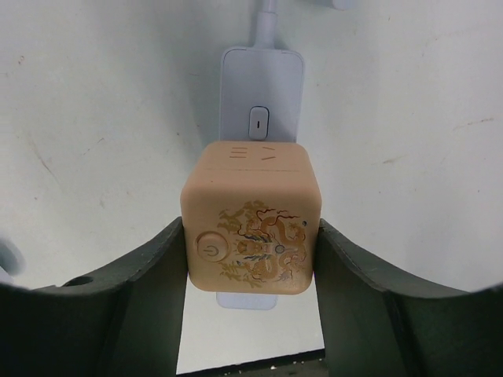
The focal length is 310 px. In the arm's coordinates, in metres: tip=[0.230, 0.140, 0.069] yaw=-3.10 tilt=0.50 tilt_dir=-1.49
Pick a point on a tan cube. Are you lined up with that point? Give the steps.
Tan cube: pixel (251, 228)
Where the gripper would land: (252, 225)
Gap right in the image ≈ 0.001 m
Gap up in the image ≈ 0.013 m
Image right, in the arm's axes = (cos(yaw), sin(yaw)) = (cos(-3.10), sin(-3.10)) = (-0.999, -0.042)
Image up, in the arm's axes = (-sin(yaw), cos(yaw)) = (0.042, -0.999)
Move = gap right * image right + gap up * image up = 0.001 * (-0.999, -0.042) + 0.013 * (0.042, -0.999) = (0.000, -0.013) m
Goal = tip + move = (0.230, 0.140) + (0.000, -0.013) = (0.230, 0.127) m
Length of the move = sqrt(0.000^2 + (-0.013)^2) = 0.013 m
Lined up (within 0.02 m)? 0.013 < 0.02, so yes
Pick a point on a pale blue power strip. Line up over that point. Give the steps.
Pale blue power strip: pixel (260, 86)
Where the gripper would land: (252, 225)
Gap right in the image ≈ 0.004 m
Gap up in the image ≈ 0.061 m
Image right, in the arm's axes = (cos(yaw), sin(yaw)) = (cos(-3.10), sin(-3.10)) = (-0.999, -0.042)
Image up, in the arm's axes = (-sin(yaw), cos(yaw)) = (0.042, -0.999)
Move = gap right * image right + gap up * image up = 0.004 * (-0.999, -0.042) + 0.061 * (0.042, -0.999) = (-0.001, -0.061) m
Goal = tip + move = (0.230, 0.140) + (-0.001, -0.061) = (0.229, 0.079) m
Length of the move = sqrt((-0.001)^2 + (-0.061)^2) = 0.061 m
Already lined up (within 0.02 m)? 0.061 >= 0.02, so no
